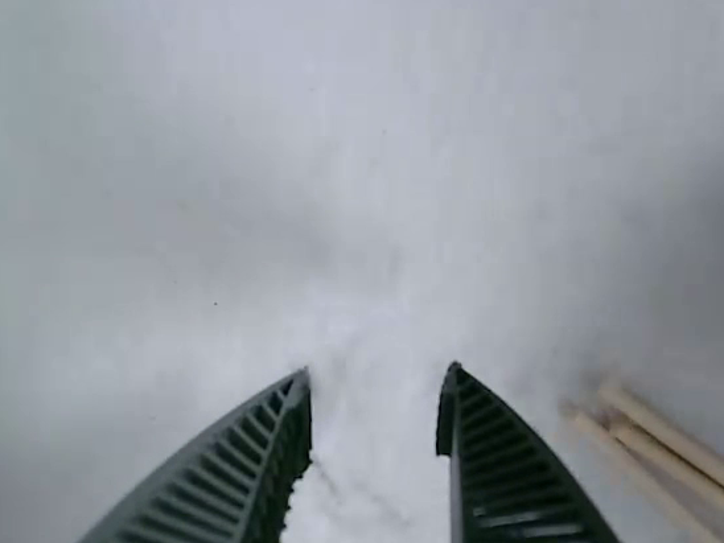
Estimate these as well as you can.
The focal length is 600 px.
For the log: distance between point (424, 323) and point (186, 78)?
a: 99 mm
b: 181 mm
a
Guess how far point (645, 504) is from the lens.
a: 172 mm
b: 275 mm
a
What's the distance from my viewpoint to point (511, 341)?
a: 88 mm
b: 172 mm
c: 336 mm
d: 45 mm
b
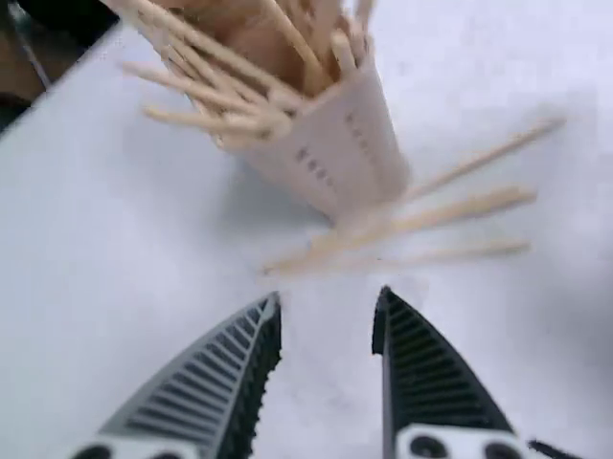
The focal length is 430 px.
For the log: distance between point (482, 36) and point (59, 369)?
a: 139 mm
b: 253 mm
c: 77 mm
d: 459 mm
d
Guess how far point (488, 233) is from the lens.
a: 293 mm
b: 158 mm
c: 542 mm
a
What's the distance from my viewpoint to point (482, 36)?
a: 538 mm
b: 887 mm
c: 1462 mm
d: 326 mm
d
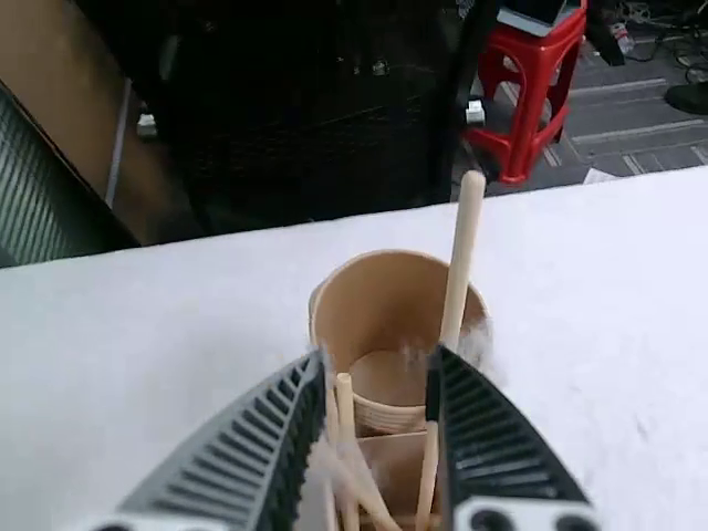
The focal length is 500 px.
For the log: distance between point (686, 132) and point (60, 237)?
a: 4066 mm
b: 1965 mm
b
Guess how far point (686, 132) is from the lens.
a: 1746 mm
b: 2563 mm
a
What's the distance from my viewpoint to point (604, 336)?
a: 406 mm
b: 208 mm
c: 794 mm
a
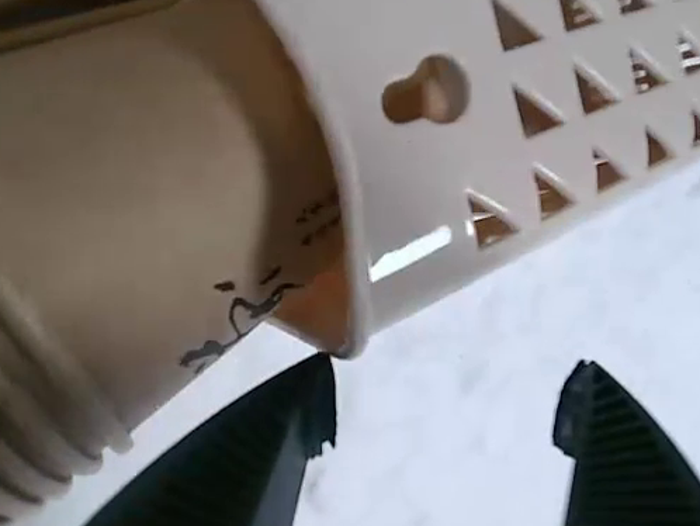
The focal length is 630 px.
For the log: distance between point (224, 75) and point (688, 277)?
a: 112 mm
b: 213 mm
b
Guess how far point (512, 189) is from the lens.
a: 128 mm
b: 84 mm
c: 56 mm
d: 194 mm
a
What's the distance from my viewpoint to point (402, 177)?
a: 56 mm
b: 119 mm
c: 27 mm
b
